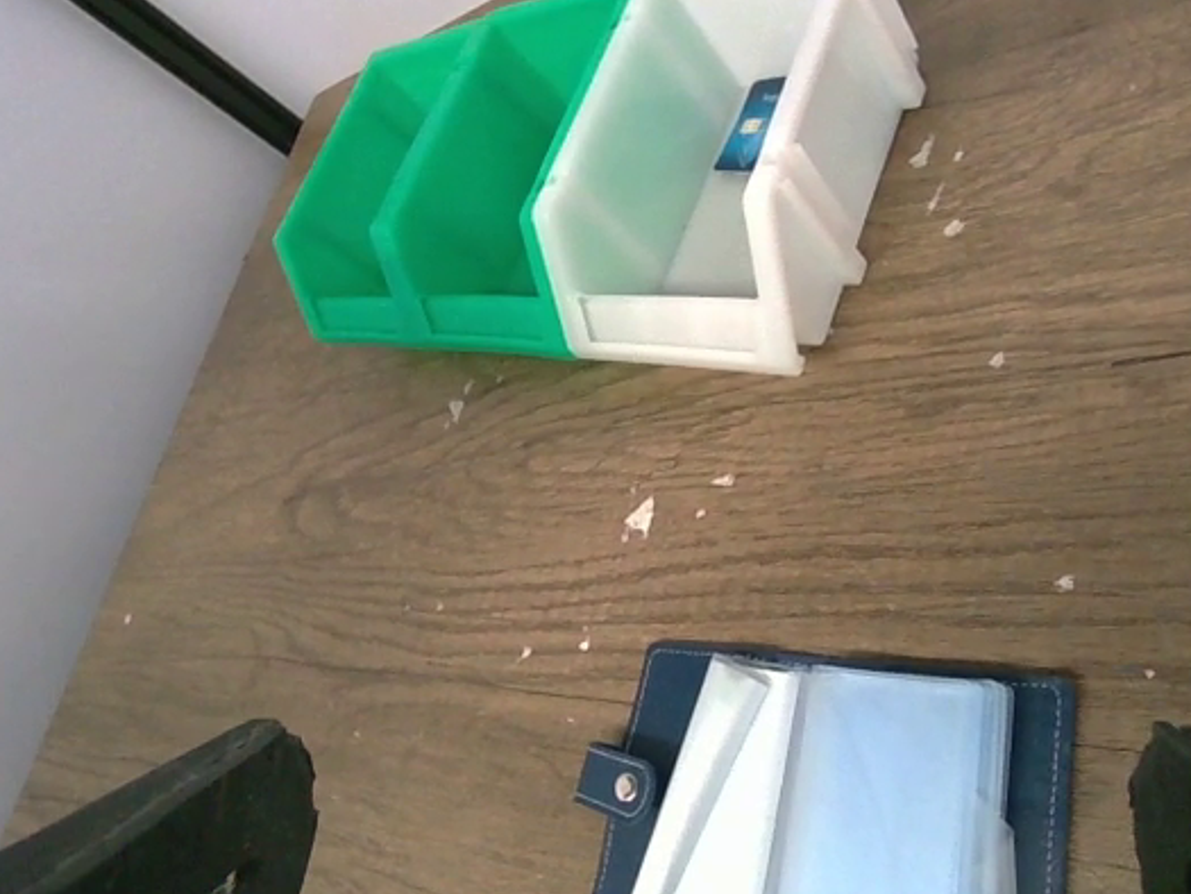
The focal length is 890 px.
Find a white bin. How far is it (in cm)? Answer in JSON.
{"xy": [683, 262], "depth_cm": 42.2}
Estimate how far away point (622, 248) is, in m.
0.395
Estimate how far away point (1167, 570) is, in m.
0.257
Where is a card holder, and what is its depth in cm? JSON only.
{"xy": [1033, 788], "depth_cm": 24.7}
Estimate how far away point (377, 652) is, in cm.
44.2
